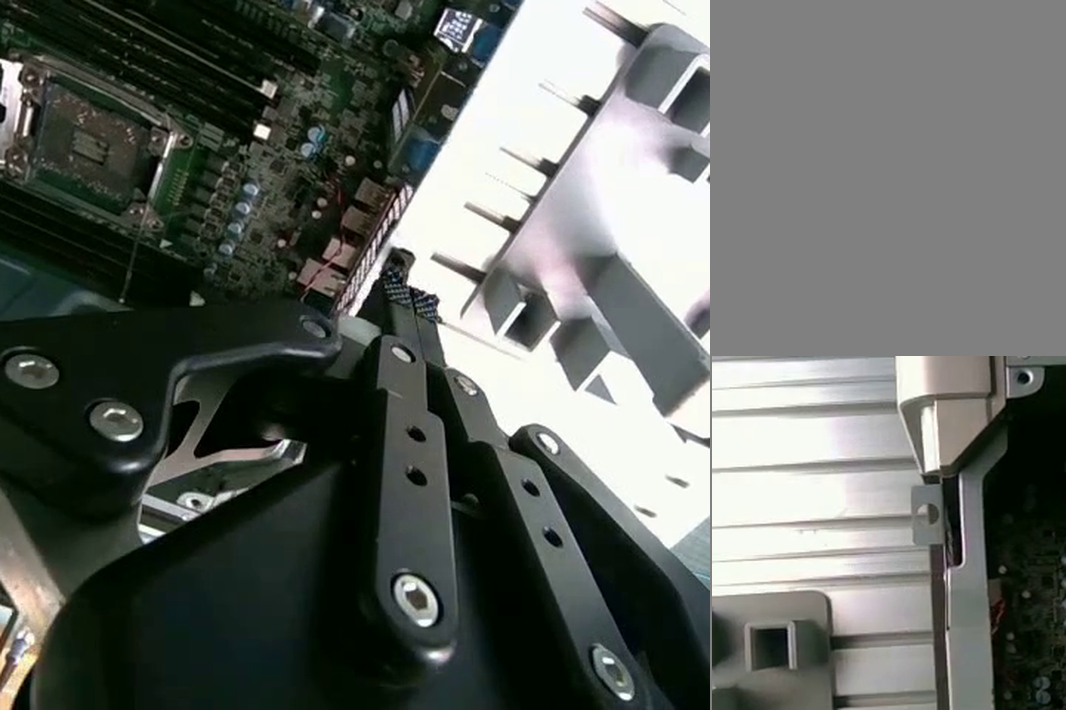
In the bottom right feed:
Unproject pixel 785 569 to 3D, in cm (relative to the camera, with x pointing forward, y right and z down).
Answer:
(39.7, -6.9, 2.6)

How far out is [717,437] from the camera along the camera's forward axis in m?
0.418

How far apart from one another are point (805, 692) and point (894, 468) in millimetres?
162

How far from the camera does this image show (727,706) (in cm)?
36.9

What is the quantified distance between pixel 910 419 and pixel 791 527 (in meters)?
0.182

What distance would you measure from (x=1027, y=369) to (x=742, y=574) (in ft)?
0.826

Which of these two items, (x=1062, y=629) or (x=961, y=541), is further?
(x=1062, y=629)

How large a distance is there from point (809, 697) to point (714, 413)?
0.673 feet

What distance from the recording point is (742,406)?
41.9 centimetres

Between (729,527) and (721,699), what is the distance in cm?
11.6

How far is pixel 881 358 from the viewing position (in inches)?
16.18

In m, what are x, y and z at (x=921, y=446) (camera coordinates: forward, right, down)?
(0.256, 0.015, -0.038)

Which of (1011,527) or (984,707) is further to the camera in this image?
(1011,527)

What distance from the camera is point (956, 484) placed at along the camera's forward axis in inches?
9.16

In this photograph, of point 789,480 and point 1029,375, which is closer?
point 1029,375

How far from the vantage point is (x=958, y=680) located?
20.5 cm

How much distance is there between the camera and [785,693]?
379 mm

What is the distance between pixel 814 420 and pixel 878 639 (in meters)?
0.156

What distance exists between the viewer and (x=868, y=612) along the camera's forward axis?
0.385 metres

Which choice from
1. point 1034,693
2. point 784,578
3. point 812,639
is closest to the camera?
point 1034,693

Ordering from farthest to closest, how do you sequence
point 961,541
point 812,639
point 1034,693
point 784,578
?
point 784,578 → point 812,639 → point 1034,693 → point 961,541

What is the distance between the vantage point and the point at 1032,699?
34.0 centimetres

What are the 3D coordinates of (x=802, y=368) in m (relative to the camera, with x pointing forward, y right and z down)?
(0.418, -0.058, -0.112)
